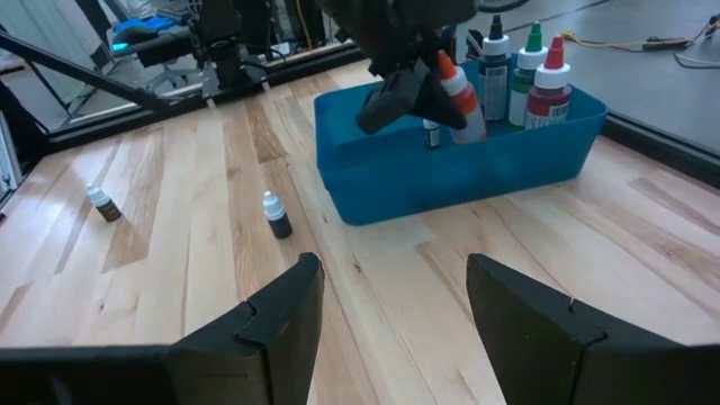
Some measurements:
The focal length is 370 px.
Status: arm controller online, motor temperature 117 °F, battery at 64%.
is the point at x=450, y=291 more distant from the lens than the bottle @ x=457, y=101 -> no
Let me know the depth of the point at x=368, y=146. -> 0.457 meters
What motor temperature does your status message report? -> 117 °F
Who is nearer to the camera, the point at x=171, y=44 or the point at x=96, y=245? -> the point at x=96, y=245
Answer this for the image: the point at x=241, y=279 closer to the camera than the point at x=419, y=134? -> yes
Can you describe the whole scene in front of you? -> Your two dark gripper jaws are at the bottom of the view, above a light wooden surface with two small white-capped bottles standing or lying on it. Beyond them, another dark gripper holds a bottle with an orange cap at a blue bin containing more bottles. A dark frame runs along the edge of the surface, with cables and equipment in the background.
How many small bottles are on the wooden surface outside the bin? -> There are two small bottles outside the bin.
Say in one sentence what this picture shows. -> A dark robot gripper is holding an orange-capped bottle at a blue bin of bottles on a wooden tabletop, with the jaws of your own gripper in the foreground.
